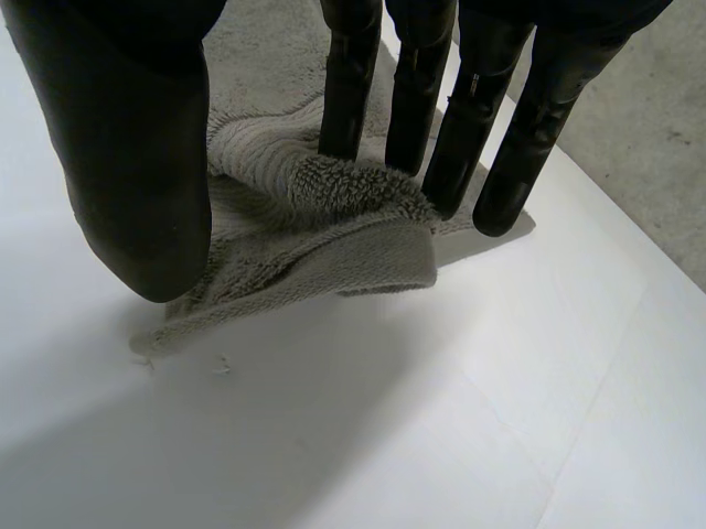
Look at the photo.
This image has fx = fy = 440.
point (680, 402) depth value	332 mm
point (207, 385) z-depth	149 mm
distance point (575, 148) to point (380, 423)	615 mm
range point (190, 505) to point (207, 385)	37 mm
